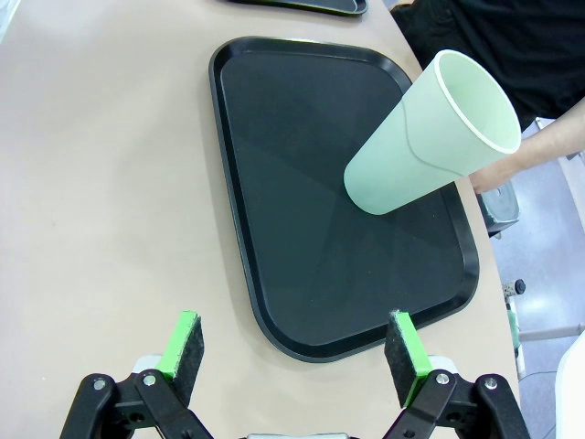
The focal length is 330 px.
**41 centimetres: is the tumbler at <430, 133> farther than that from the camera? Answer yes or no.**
no

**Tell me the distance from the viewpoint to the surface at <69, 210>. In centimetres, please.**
~23.7 centimetres

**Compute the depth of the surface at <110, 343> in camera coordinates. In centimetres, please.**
~22.0 centimetres

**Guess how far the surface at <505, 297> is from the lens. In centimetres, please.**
~138.8 centimetres

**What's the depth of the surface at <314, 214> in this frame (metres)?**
~0.306 metres

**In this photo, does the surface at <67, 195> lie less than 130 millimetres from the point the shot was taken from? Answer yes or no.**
no

